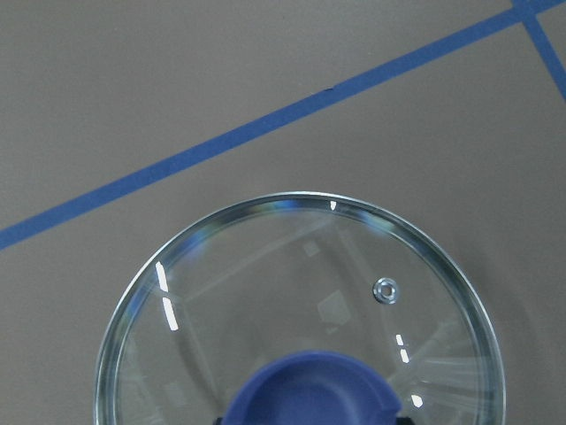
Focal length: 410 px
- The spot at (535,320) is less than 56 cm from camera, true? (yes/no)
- yes
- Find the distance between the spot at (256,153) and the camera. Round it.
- 24 cm
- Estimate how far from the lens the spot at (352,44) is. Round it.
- 25 cm
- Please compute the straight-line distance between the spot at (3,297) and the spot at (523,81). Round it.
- 33 cm
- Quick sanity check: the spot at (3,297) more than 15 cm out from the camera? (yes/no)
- yes
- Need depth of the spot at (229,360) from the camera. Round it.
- 23 cm
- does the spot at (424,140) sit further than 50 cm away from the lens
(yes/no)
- no
